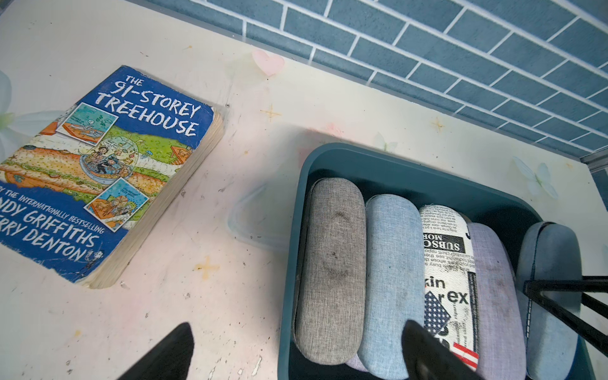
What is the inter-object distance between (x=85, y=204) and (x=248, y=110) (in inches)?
8.14

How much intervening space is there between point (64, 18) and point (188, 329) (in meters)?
0.418

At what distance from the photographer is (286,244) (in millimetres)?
260

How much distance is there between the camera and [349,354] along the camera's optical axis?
17.4 centimetres

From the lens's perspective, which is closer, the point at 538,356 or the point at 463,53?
the point at 538,356

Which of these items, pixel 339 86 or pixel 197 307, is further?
pixel 339 86

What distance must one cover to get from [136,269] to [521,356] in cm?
38.0

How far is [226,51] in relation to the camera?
32.8 centimetres

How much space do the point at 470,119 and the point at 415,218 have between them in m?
0.410

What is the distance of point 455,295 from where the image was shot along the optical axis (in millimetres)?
204

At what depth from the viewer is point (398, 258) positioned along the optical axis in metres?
0.201

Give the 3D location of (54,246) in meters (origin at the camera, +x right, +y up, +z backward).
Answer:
(-0.200, -0.033, -0.174)

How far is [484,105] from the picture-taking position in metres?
0.441

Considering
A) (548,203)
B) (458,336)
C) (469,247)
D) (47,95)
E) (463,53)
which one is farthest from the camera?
(548,203)

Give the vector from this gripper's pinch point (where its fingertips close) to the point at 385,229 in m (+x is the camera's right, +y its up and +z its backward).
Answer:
(0.087, 0.025, -0.115)

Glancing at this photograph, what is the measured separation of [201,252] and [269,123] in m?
0.187

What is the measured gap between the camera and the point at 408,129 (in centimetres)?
38.2

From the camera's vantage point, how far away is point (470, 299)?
0.204 meters

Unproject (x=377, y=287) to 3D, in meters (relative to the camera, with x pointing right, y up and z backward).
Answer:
(0.072, -0.072, -0.191)

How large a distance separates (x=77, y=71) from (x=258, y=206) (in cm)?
26.9

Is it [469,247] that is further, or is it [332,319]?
[469,247]

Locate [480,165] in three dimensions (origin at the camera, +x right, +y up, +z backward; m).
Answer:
(0.346, 0.064, -0.402)

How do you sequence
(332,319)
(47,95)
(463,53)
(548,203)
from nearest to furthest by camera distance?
(332,319) → (47,95) → (463,53) → (548,203)

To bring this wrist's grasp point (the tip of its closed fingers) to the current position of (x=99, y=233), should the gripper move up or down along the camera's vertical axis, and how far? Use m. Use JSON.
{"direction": "up", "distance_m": 0.025}

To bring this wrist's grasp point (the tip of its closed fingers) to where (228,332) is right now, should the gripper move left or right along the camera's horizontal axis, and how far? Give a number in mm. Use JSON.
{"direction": "left", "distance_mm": 70}

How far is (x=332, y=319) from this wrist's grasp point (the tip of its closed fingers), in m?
0.092

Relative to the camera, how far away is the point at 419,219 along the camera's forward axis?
22.6 centimetres
